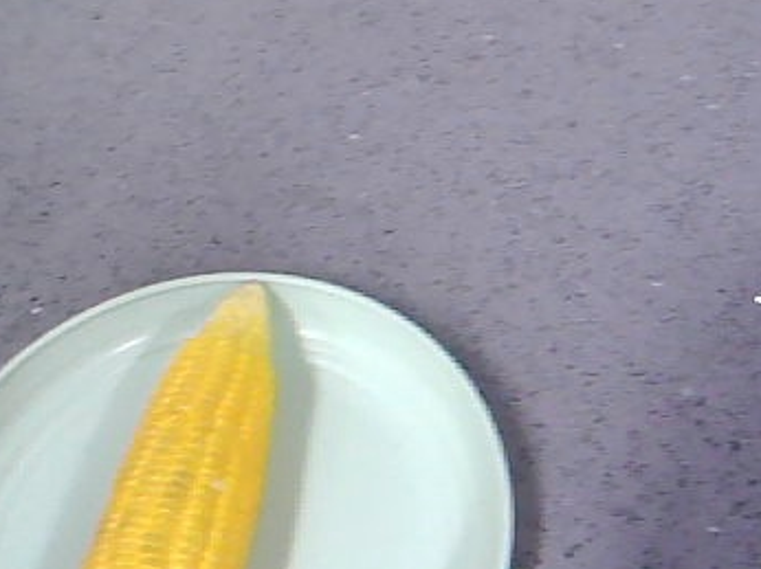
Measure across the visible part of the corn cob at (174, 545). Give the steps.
Actual span ≈ 4.4 cm
Edge pixels: (101, 525), (245, 565)
Apparent span = √((245 − 101)² + (565 − 525)²) = 149 px
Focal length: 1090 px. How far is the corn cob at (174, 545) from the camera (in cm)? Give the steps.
Depth = focal length × actual span / apparent span = 1090 × 4.4 / 149 = 32.2 cm
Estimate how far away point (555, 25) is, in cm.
50.5
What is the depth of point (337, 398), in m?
0.396
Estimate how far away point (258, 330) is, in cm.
38.0
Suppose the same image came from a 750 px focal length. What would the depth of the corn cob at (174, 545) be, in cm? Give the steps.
Depth = focal length × actual span / apparent span = 750 × 4.4 / 149 = 22.1 cm
